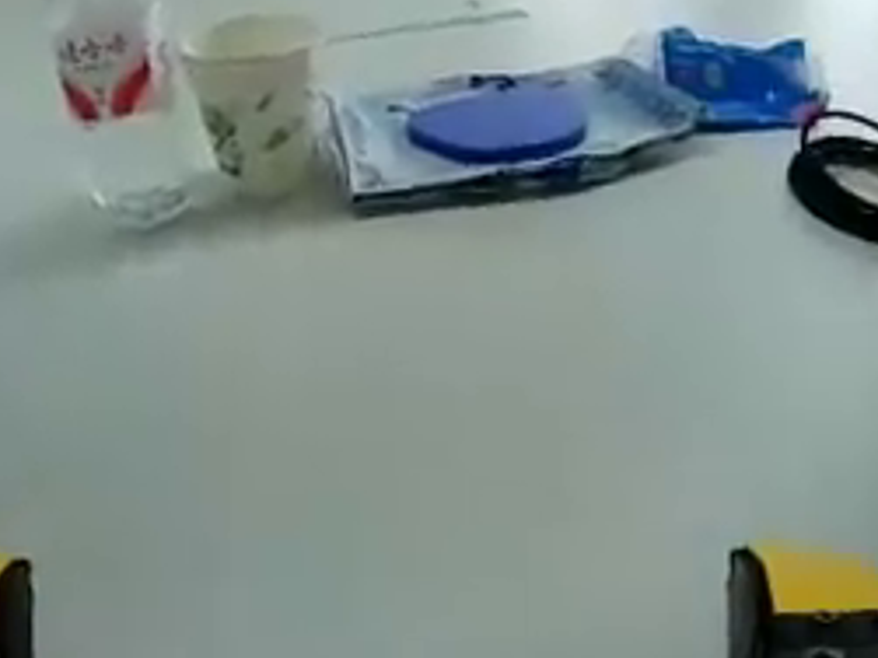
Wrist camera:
**Determine whether the paper cup is narrower than 9 centimetres. Return a boolean.**
true

**Which one is deeper in the image, the white round table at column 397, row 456 or the blue tissue pack?**
blue tissue pack

**What's the range from the camera to the paper cup? (Unit: centimetres) Number only.**
34.7

**Based on this photo, what's the distance between the paper cup at column 257, row 96 and the blue disc at column 498, row 124? (Unit: centimetres) Number only.**
14.3

